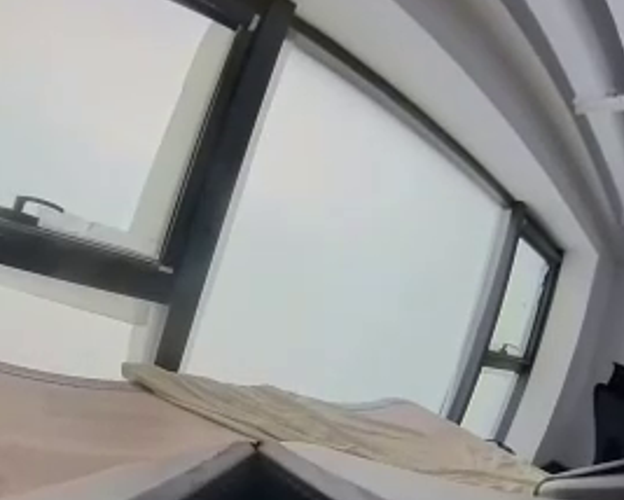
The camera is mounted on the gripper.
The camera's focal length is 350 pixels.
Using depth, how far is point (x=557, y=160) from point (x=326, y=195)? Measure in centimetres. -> 127.6cm.
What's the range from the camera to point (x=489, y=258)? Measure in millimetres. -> 1992mm.
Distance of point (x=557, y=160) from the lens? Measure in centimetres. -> 163.1cm.
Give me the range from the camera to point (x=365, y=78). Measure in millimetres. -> 1217mm.
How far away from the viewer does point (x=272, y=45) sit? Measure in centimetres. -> 95.0cm.
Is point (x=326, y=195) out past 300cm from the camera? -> No.
